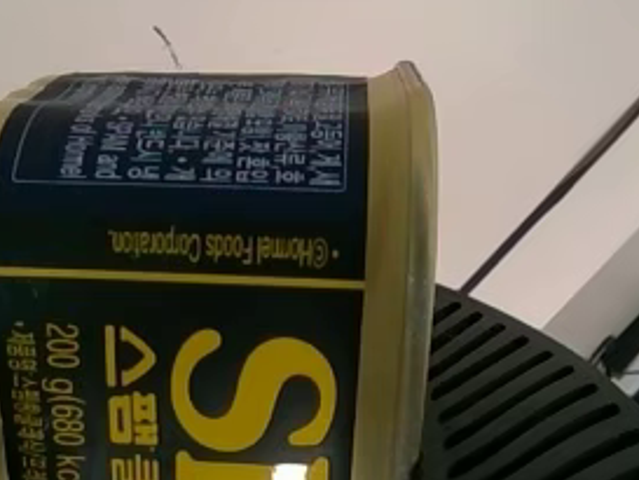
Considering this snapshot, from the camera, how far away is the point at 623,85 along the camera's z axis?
1.955 ft

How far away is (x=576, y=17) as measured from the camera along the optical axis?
0.479 metres

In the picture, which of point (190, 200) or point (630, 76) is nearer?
point (190, 200)

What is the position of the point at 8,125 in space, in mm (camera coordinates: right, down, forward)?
(-32, -12, 94)

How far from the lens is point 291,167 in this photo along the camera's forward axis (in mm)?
91

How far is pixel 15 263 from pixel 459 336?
0.177 feet

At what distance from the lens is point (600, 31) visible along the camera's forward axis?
51.2 centimetres

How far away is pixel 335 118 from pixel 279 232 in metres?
0.015

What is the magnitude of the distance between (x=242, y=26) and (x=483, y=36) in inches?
6.20

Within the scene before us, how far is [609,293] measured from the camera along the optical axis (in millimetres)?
1040

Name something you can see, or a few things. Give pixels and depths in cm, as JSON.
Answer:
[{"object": "can", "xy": [183, 450], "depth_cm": 9.5}]

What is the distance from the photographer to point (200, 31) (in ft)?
0.948

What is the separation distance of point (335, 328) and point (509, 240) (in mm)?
565

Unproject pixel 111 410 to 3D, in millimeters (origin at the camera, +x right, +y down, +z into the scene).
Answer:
(-22, 18, 94)

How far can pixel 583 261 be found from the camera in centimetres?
82.7

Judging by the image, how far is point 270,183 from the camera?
0.090 m

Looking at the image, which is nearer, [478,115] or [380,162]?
[380,162]

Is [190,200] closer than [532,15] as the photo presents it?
Yes
